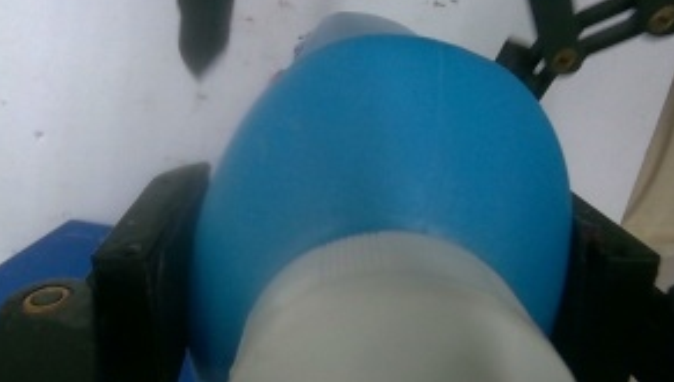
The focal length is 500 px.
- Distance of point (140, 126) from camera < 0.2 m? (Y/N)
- N
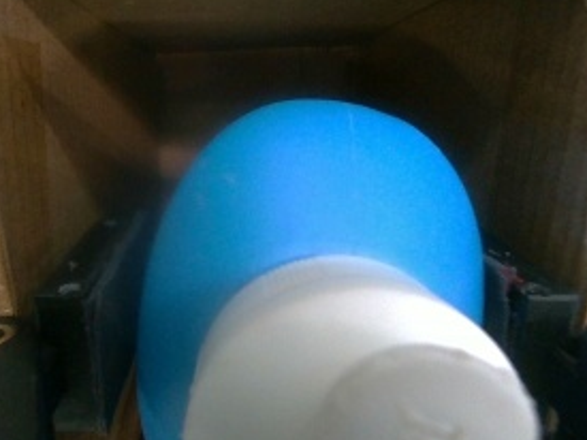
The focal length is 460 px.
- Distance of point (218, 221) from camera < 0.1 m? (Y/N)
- Y
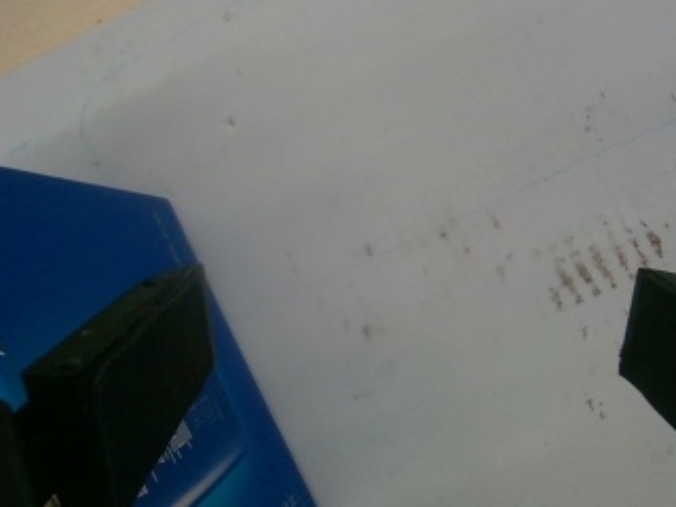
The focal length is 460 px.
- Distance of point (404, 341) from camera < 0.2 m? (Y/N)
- N
